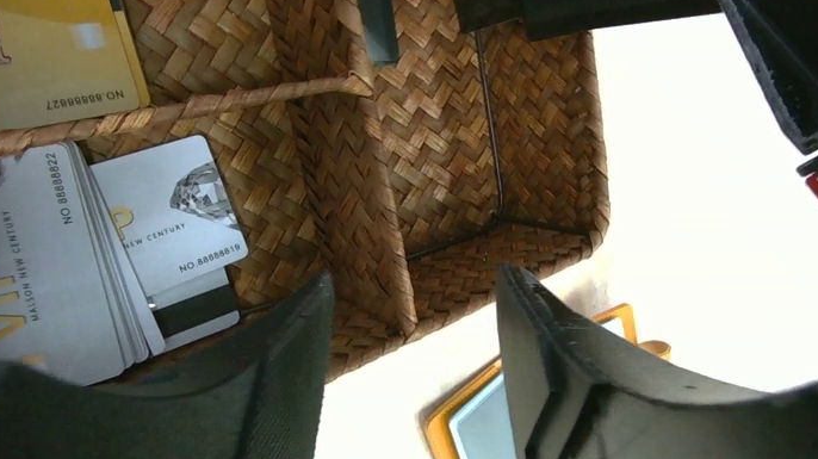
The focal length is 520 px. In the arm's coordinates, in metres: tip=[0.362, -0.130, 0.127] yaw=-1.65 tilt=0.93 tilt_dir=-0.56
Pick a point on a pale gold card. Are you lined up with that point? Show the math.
Pale gold card: at (22, 53)
Where the gripper would land if it went straight down: (298, 239)
Error right in the picture ≈ -0.099 m
Error up in the picture ≈ 0.071 m
Picture right, in the arm's axes = (cos(yaw), sin(yaw)) = (cos(-1.65), sin(-1.65)) = (-0.079, -0.997)
Picture up, in the arm's axes = (-sin(yaw), cos(yaw)) = (0.997, -0.079)
Move = error right * picture right + error up * picture up = -0.099 * (-0.079, -0.997) + 0.071 * (0.997, -0.079) = (0.079, 0.093) m
Goal = tip + move = (0.362, -0.130) + (0.079, 0.093) = (0.441, -0.037) m
Distance to move = sqrt(0.079^2 + 0.093^2) = 0.122 m
Lined up (within 0.02 m)? 0.122 >= 0.02, so no
